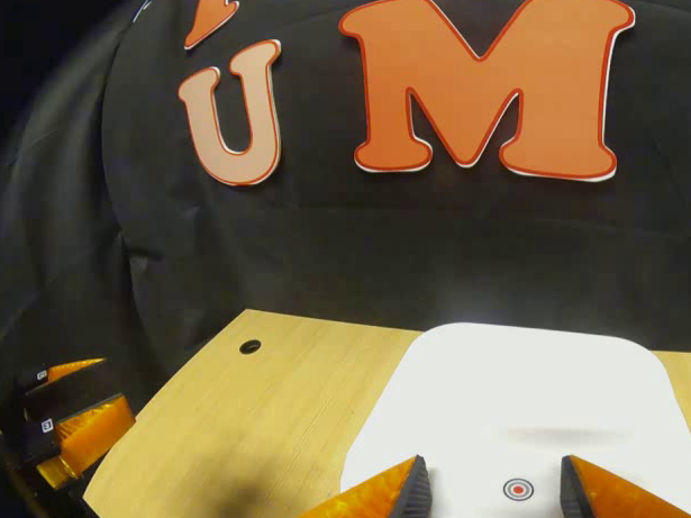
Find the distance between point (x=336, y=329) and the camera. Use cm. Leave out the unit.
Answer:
81.7
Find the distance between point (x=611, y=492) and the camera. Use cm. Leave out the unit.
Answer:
7.2
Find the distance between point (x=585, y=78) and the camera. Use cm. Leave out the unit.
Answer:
29.6
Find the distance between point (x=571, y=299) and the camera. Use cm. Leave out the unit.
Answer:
48.0
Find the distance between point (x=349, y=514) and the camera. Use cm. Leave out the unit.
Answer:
9.2
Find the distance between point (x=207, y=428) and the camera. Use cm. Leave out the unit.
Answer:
59.8
